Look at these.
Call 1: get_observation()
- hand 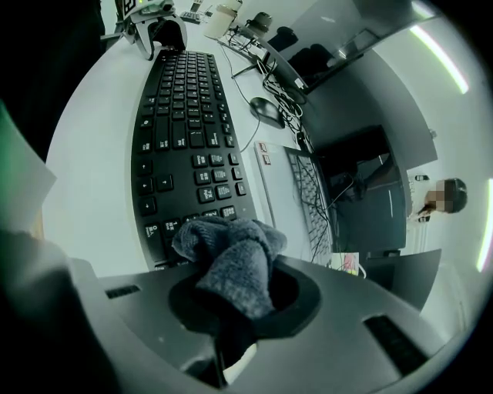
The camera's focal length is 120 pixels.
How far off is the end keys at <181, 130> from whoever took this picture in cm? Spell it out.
eleven centimetres
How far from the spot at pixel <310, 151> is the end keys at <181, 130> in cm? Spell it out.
thirty-four centimetres
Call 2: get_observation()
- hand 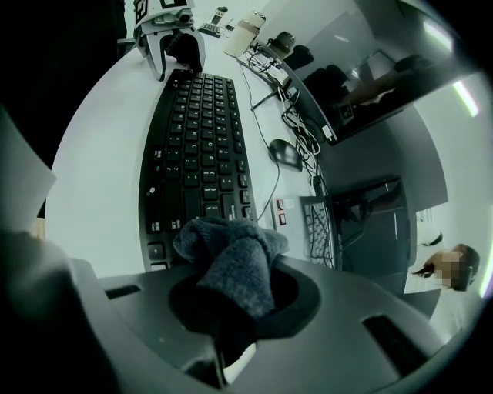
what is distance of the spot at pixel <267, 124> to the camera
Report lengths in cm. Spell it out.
twenty-six centimetres
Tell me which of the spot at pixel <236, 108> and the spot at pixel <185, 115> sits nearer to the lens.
the spot at pixel <185, 115>
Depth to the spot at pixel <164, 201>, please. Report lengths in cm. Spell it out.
ten centimetres
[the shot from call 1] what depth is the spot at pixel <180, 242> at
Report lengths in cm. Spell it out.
nine centimetres
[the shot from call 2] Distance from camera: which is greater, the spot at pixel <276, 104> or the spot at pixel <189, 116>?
the spot at pixel <276, 104>
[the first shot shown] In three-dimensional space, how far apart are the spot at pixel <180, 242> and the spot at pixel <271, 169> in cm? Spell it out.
seventeen centimetres
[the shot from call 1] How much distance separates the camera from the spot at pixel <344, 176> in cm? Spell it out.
twenty-six centimetres
